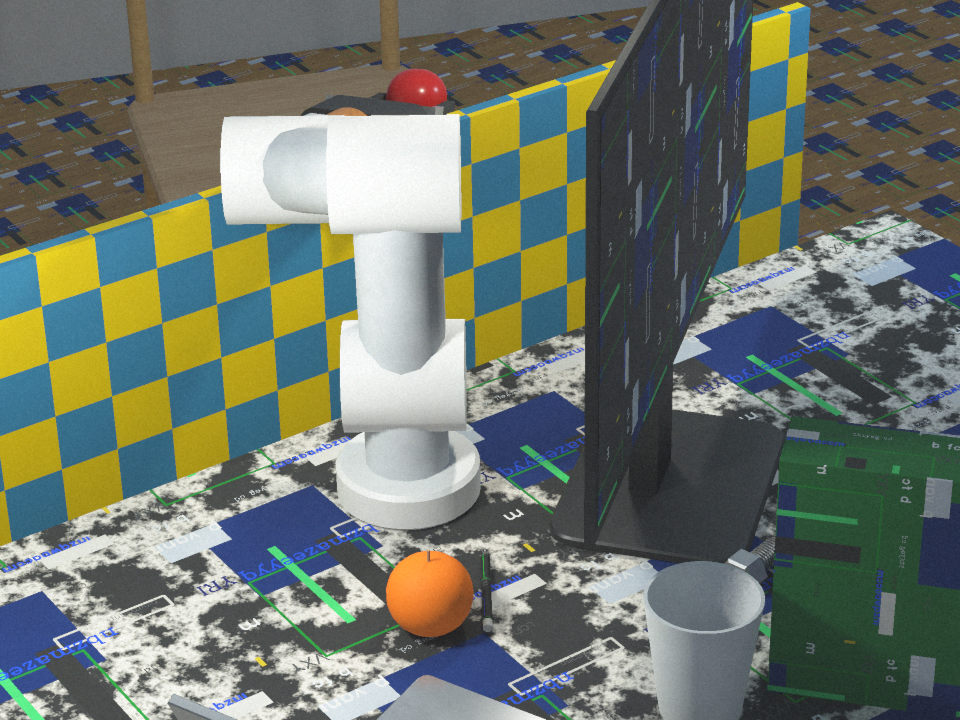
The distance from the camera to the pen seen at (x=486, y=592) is 6.8ft.
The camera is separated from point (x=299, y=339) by 8.0ft.
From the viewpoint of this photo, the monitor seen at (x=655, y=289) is 6.6ft away.
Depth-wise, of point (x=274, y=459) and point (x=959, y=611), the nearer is point (x=959, y=611).
